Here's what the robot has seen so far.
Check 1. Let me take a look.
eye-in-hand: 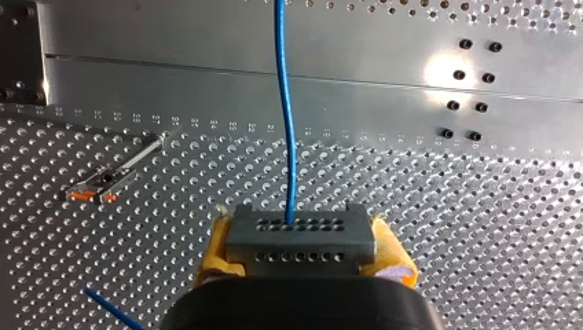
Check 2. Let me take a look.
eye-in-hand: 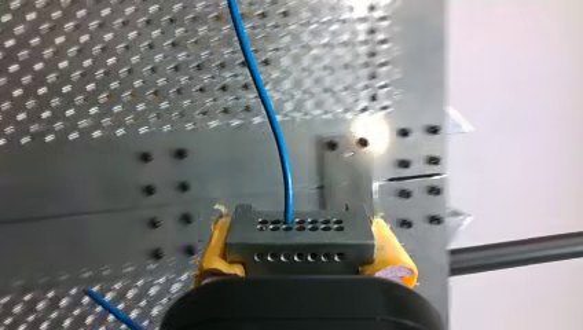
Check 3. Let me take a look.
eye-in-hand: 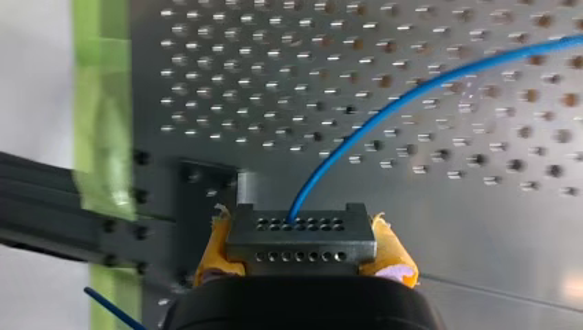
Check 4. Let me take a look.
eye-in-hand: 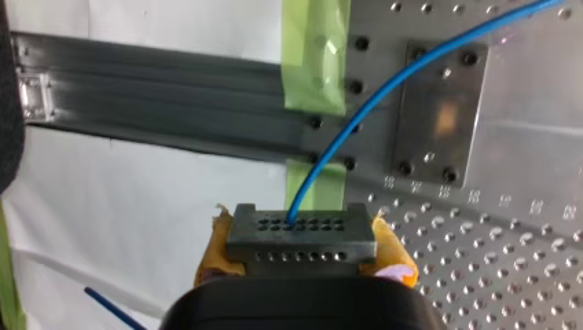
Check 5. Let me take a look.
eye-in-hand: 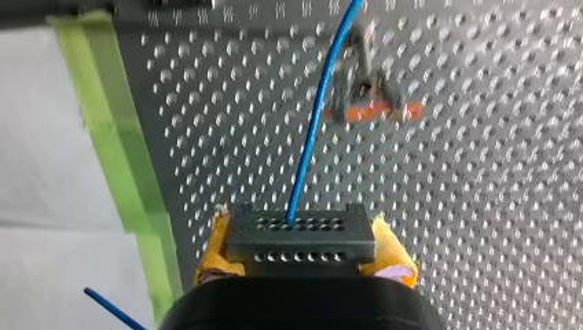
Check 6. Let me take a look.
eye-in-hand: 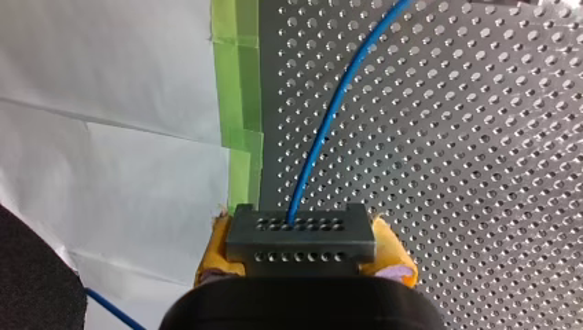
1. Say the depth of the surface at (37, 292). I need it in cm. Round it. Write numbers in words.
sixty-three centimetres
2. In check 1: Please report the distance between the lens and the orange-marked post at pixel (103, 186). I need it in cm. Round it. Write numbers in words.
thirty centimetres
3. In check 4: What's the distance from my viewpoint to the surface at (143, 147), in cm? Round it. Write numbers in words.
thirty-nine centimetres
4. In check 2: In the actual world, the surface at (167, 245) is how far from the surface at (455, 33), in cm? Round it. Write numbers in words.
thirty-four centimetres
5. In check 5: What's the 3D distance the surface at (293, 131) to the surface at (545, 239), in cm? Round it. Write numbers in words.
twenty-five centimetres
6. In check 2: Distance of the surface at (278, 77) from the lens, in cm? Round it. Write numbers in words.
thirty-eight centimetres
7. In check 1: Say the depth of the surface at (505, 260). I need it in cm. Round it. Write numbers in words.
forty-nine centimetres
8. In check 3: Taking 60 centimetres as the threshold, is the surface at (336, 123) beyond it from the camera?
no
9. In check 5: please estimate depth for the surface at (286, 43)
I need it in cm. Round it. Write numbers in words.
thirty-two centimetres
